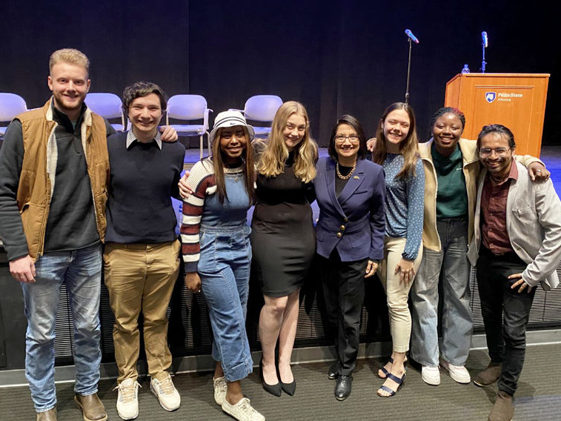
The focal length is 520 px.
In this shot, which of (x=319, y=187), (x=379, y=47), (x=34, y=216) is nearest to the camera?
(x=34, y=216)

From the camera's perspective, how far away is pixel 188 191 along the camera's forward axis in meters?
2.26

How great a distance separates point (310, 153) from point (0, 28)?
19.4 ft

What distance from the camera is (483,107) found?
4237 mm

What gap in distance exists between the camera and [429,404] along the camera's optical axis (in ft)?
8.66

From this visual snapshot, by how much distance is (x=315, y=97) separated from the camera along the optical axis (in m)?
7.81

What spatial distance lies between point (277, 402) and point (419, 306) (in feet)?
3.03

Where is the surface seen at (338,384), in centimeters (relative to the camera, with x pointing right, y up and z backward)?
(30, -91, -273)

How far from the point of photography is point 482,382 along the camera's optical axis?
2.81 meters

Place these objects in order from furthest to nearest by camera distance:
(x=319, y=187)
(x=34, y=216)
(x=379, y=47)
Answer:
(x=379, y=47), (x=319, y=187), (x=34, y=216)

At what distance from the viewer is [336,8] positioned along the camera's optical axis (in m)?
7.45

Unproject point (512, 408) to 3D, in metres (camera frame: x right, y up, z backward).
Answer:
(1.12, -0.96, -2.53)

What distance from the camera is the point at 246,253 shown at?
95.0 inches

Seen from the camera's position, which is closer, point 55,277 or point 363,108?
point 55,277

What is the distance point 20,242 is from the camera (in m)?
2.04

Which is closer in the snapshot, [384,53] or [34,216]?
[34,216]

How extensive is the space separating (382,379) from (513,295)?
85cm

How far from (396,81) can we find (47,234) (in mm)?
6708

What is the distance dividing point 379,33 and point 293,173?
5882 millimetres

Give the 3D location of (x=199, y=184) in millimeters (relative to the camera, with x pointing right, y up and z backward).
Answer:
(-351, 111, -2252)

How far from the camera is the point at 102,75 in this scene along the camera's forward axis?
6.94 meters

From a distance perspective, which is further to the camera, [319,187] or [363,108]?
[363,108]

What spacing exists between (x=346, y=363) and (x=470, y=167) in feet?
3.95
